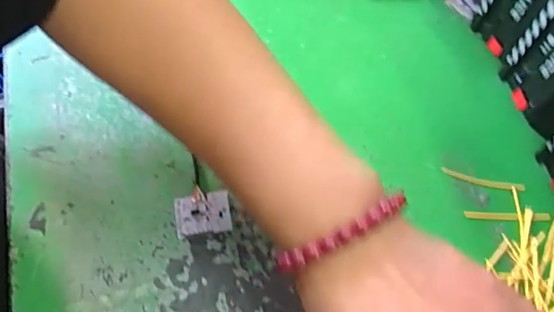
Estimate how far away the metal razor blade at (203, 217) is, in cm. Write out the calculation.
Edge pixels: (174, 217), (230, 209)
Real size ≈ 3.4 cm
Size in the image = √((230 − 174)² + (217 − 209)²) = 57 px
Focal length ≈ 460 px
Distance from the camera = focal length × real size / size in the image = 460 × 3.4 / 57 = 27.4 cm
